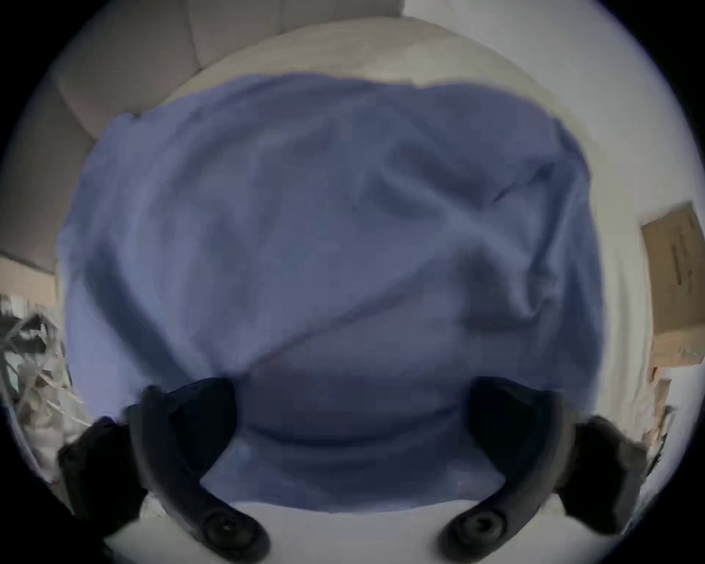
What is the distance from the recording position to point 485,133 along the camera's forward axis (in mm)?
103

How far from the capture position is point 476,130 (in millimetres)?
103

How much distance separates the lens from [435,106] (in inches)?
4.12

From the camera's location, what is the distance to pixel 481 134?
0.339ft
